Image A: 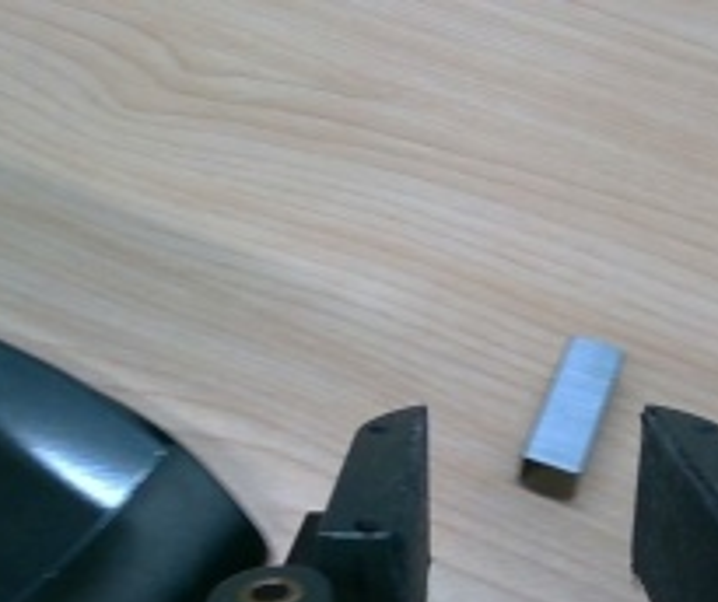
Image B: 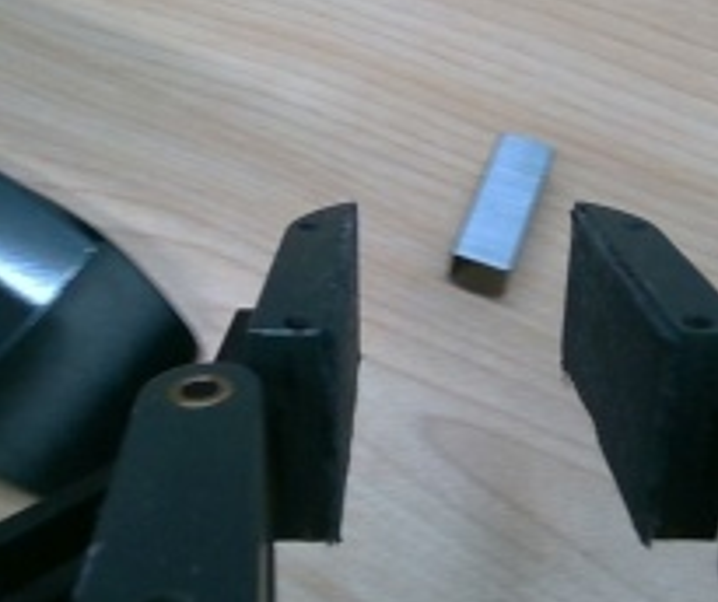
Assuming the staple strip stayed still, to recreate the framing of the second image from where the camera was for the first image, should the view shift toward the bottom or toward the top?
Toward the bottom.
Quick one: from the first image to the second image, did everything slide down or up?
Up.
